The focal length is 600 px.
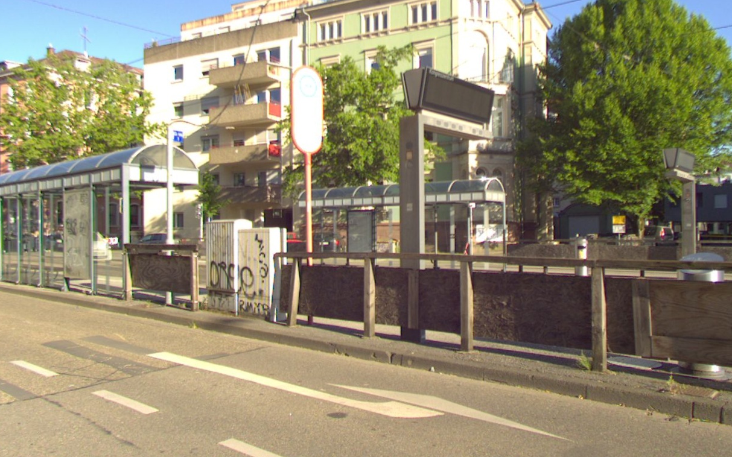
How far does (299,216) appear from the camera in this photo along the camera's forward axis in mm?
40723

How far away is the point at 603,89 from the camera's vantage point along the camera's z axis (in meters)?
30.6

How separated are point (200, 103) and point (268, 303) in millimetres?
39299

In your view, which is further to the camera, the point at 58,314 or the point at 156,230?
the point at 156,230

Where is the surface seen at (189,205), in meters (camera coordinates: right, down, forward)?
(-13.32, -1.66, 45.47)

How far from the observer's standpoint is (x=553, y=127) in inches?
1424

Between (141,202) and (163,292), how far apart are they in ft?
137

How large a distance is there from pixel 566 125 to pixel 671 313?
27560 mm

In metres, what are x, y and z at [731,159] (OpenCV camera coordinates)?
(19.92, -3.67, 32.60)

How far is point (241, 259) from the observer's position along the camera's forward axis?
30.2 feet

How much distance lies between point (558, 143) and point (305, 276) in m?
24.5

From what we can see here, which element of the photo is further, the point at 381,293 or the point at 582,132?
the point at 582,132

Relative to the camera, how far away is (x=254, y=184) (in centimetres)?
4259

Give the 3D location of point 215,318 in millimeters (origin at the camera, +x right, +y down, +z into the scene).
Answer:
(-2266, 1324, 9132)

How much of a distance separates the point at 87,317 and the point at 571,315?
824cm

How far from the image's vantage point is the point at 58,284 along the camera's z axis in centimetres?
1591

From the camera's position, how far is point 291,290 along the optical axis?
832 cm

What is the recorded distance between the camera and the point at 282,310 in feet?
28.4

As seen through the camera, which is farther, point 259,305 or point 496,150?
point 496,150

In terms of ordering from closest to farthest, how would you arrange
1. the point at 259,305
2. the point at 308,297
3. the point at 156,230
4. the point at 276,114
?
the point at 308,297
the point at 259,305
the point at 276,114
the point at 156,230

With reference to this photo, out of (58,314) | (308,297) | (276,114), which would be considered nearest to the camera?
(308,297)

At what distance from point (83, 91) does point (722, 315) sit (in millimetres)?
44786

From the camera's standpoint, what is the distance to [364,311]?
24.6 ft
